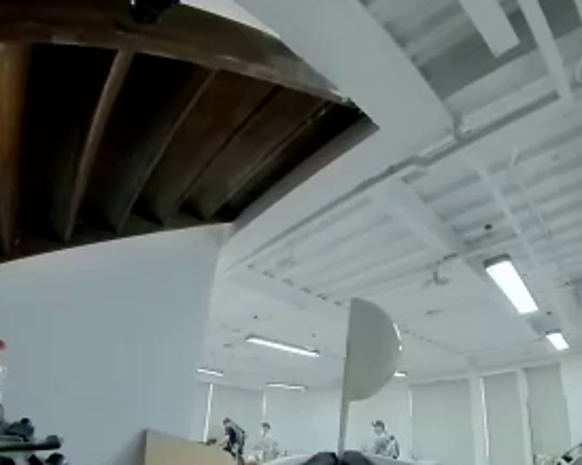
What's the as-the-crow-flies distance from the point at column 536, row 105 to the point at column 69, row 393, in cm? 233.6 centimetres
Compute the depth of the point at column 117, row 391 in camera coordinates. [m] 1.436 metres
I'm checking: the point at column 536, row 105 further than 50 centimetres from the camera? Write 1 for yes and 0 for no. 1
